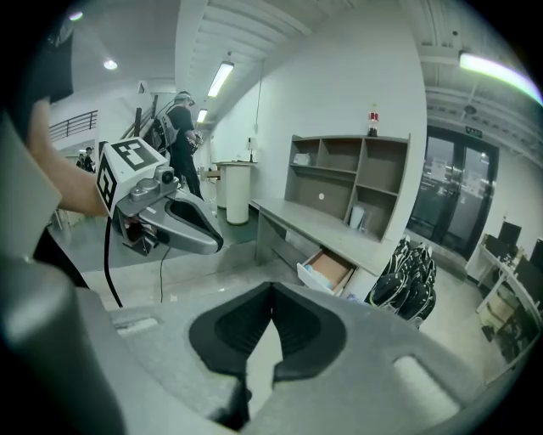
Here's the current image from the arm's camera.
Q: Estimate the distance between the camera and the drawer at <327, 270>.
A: 58.4 cm
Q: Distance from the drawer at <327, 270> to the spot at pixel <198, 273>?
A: 112.9 cm
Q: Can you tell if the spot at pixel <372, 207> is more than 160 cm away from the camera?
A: no
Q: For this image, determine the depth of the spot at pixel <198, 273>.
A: 107.2 cm
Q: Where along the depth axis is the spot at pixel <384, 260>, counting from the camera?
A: 44.8 cm
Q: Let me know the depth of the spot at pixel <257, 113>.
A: 165.5 cm
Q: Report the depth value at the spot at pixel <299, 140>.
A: 98.7 cm
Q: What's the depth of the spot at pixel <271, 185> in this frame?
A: 160.3 cm
